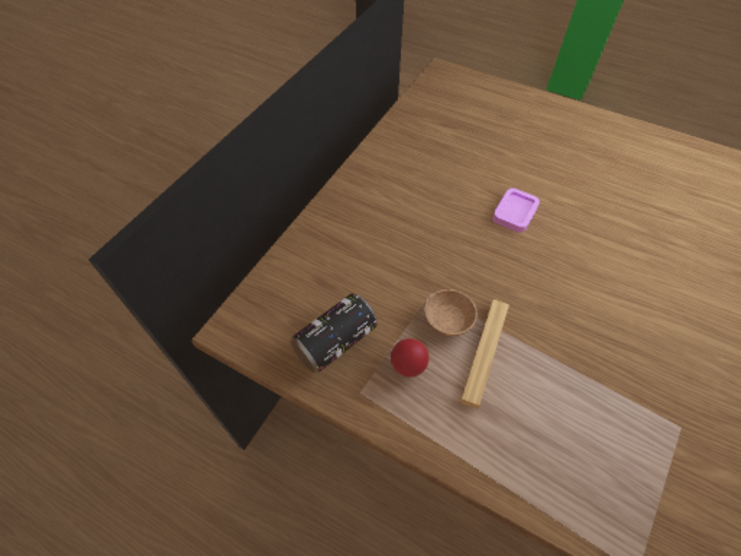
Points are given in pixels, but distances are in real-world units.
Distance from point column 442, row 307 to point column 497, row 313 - 9 centimeters
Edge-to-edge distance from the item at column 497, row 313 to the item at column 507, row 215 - 17 centimeters
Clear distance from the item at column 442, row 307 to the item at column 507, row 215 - 19 centimeters
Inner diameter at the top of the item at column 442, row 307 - 8 centimeters
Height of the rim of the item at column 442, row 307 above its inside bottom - 2 centimeters
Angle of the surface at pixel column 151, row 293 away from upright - 0 degrees
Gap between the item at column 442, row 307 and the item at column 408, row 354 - 4 centimeters
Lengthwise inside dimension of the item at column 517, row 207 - 7 centimeters
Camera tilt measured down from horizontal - 55 degrees
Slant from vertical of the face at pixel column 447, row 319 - 90 degrees
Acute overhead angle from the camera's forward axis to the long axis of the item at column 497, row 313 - 22 degrees
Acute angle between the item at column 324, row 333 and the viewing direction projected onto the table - 48 degrees
